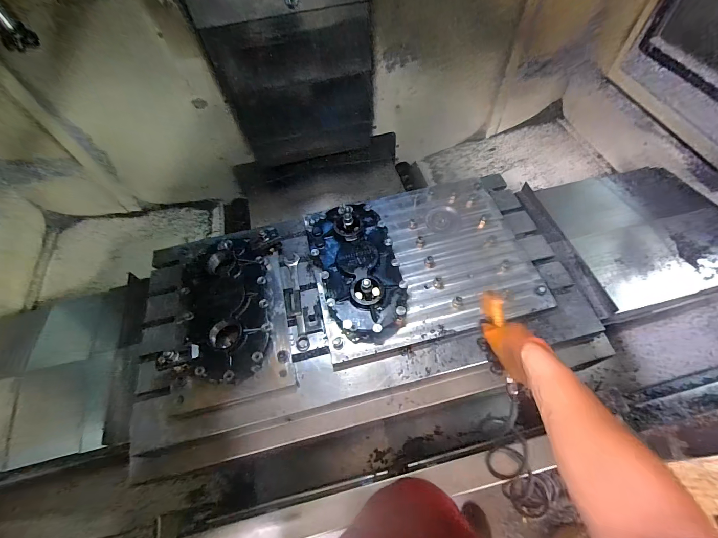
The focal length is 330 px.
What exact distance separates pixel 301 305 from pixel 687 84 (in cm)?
166.4

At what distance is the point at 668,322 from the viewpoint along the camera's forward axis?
4.018ft

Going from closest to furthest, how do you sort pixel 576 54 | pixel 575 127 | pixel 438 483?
pixel 438 483
pixel 576 54
pixel 575 127

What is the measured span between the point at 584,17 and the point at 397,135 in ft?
3.127

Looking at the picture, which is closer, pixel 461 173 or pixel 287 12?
pixel 287 12

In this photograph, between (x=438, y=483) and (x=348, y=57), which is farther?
(x=348, y=57)

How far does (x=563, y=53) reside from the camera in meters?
1.610

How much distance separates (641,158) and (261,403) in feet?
6.169

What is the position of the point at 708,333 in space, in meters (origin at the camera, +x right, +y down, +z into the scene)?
(1.261, 0.234, 1.190)

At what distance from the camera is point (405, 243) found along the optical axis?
99.6 centimetres

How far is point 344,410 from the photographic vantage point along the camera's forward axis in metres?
0.856

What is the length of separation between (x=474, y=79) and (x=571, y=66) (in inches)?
19.39

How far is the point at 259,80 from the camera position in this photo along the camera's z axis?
138.3 cm

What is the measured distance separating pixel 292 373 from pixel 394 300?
31.5 cm

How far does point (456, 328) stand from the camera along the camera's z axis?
2.785ft

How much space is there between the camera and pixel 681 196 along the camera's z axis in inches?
51.46

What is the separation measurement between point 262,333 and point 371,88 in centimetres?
125.5

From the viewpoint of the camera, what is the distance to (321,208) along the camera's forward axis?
5.675 ft

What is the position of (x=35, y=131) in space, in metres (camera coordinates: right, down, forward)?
(-1.236, -0.525, 1.258)

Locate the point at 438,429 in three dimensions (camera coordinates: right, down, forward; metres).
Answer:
(0.253, 0.511, 1.046)

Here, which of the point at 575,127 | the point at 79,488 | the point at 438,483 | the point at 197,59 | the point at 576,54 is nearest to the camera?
the point at 438,483

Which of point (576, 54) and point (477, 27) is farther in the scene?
point (576, 54)

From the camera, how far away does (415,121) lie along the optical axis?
1764 millimetres
